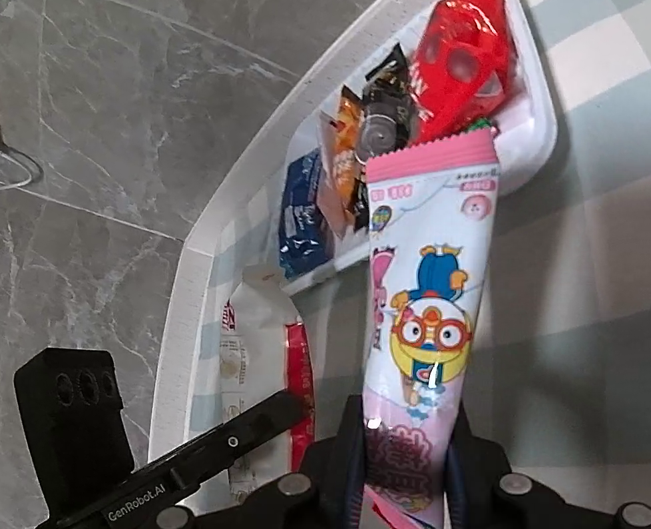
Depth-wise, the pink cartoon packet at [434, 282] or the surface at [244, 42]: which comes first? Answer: The pink cartoon packet at [434, 282]
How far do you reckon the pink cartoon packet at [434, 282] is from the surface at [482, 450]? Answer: 42 mm
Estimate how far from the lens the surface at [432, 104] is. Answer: 185 mm
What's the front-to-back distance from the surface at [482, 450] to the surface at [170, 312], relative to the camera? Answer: 598 mm
